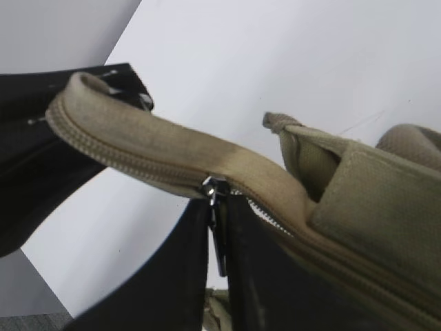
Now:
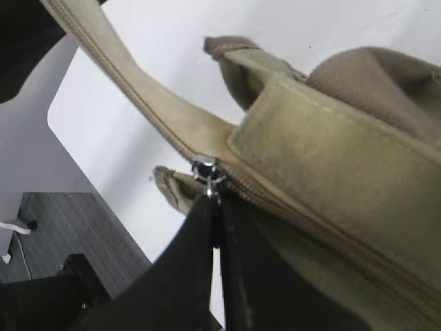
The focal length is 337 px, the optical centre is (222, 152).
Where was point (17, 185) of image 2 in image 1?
out of view
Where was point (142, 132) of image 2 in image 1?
[126, 237]
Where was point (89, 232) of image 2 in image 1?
out of view
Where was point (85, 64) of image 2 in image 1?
hidden
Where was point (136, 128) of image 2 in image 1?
[120, 233]
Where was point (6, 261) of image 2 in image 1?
out of view
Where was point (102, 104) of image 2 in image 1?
[79, 208]
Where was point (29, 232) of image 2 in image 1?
out of view
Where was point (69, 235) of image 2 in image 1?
out of view
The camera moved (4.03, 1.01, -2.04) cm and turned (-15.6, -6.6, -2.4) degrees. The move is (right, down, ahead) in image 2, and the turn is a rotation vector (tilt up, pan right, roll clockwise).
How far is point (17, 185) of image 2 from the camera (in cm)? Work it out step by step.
Same point in image 1: out of view, so can't triangulate
Estimated depth ~ 67.5 cm
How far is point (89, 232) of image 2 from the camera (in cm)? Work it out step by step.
Same point in image 1: out of view, so can't triangulate
Estimated depth ~ 165.2 cm
